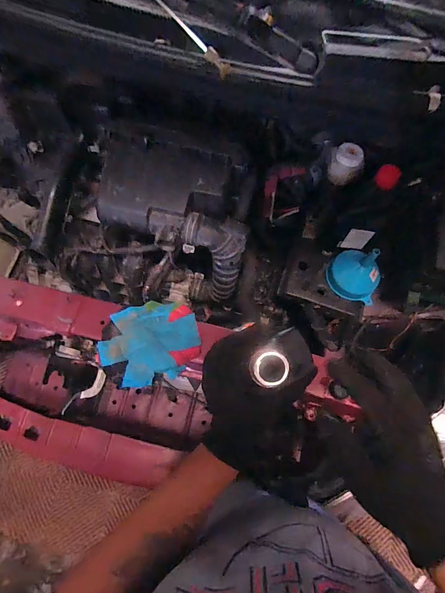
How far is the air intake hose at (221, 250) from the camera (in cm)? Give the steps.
Edge pixels: (213, 219), (213, 301)
Real size ≈ 17.1 cm
Apparent size = 301 - 219 = 82 px
Focal length ≈ 320 px
Depth = focal length × real size / apparent size = 320 × 17.1 / 82 = 66.7 cm
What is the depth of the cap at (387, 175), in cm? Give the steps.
Edge pixels: (374, 177), (400, 177)
Real size ≈ 5.0 cm
Apparent size = 400 - 374 = 26 px
Depth = focal length × real size / apparent size = 320 × 5.0 / 26 = 61.5 cm
